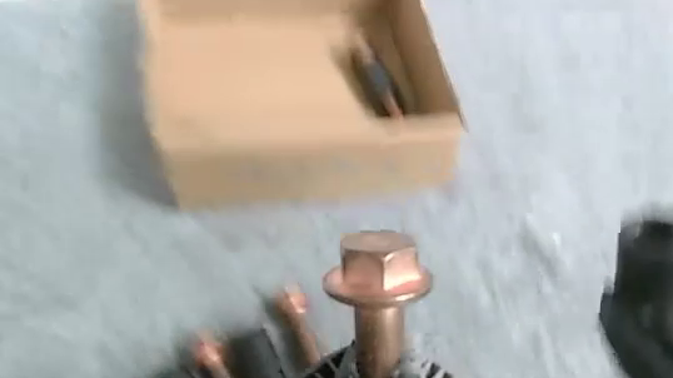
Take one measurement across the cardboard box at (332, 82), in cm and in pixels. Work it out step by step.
Physical size ≈ 15.5 cm
Edges: (145, 92), (447, 76)
Size in the image = √((447 − 145)² + (92 − 76)²) = 302 px
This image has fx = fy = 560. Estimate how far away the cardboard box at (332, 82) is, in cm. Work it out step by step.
Distance = focal length × physical size / size in the image = 560 × 15.5 / 302 = 28.7 cm
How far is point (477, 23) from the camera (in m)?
0.39
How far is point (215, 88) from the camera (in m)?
0.34
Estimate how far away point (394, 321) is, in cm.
11.2
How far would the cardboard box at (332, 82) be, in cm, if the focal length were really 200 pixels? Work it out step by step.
Distance = focal length × physical size / size in the image = 200 × 15.5 / 302 = 10.3 cm
